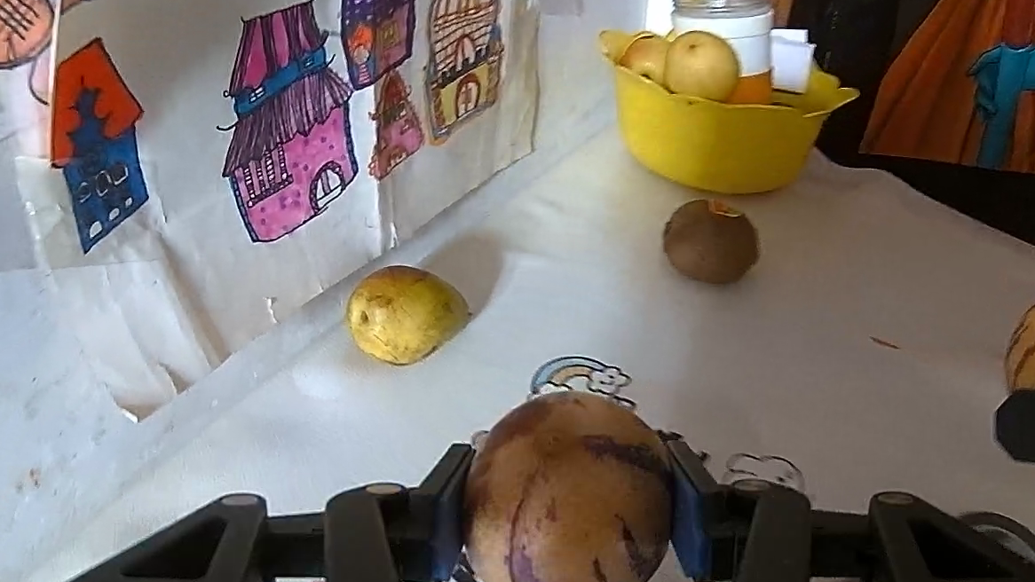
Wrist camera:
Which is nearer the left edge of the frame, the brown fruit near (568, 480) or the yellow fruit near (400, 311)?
the yellow fruit
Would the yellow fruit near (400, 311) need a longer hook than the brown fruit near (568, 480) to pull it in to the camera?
yes
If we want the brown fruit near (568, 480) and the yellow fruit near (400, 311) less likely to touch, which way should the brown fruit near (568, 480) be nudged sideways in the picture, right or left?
right
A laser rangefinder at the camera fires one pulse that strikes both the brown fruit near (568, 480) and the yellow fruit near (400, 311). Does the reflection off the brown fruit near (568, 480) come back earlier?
yes
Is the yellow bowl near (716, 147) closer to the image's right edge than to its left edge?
yes
